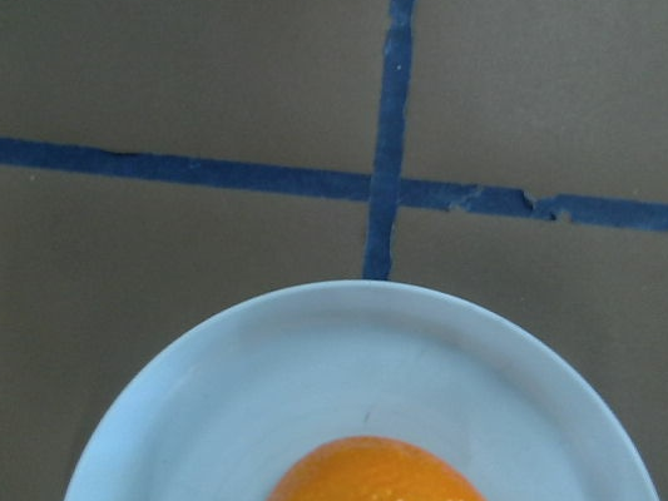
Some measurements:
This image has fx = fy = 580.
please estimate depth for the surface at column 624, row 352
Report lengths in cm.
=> 19.5
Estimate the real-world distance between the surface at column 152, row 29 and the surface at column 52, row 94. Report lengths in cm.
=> 4.3
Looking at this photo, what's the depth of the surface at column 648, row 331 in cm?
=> 19.5
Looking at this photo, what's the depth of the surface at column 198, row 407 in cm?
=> 18.7
